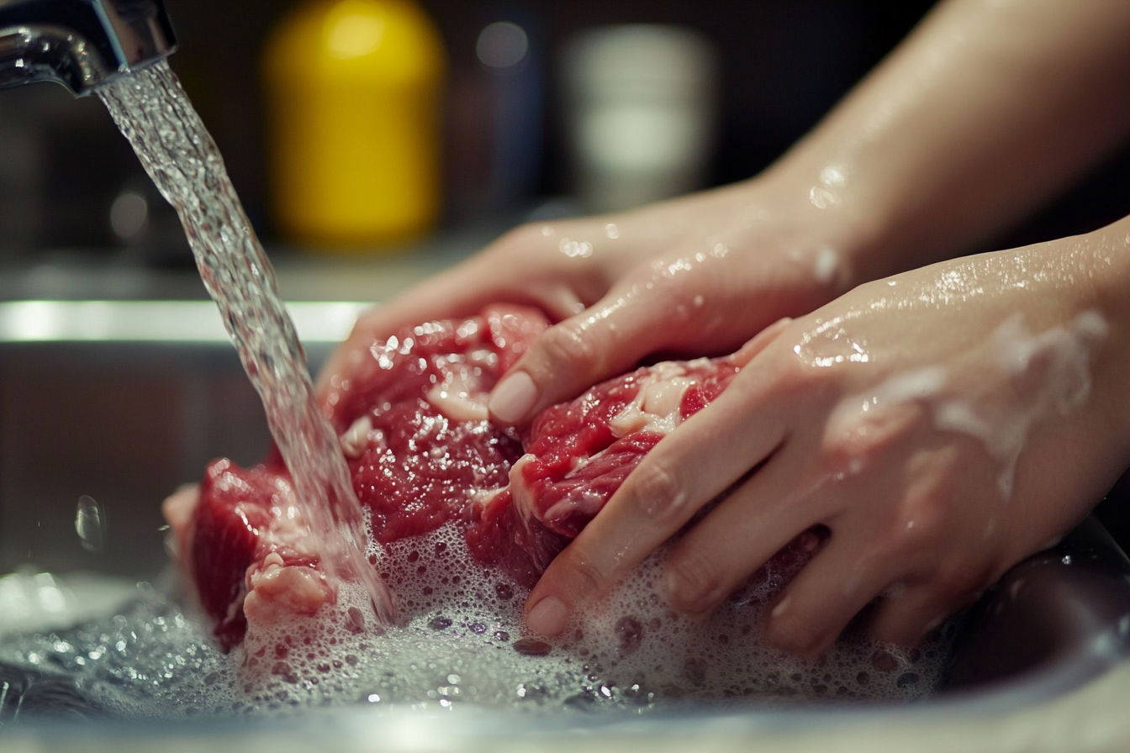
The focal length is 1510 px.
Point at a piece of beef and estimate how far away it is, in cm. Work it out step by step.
Position in the image: (436, 464)
Opposite edges: (183, 555), (735, 365)
Size in pixels = sqrt((735 - 183)^2 + (555 - 365)^2) = 584 px
Actual size: about 17.5 cm
Distance from the camera = focal length * actual size / size in pixels = 1510 * 17.5 / 584 = 45.2 cm
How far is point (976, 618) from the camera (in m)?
0.410
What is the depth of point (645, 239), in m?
0.527
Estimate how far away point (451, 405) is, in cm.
46.9
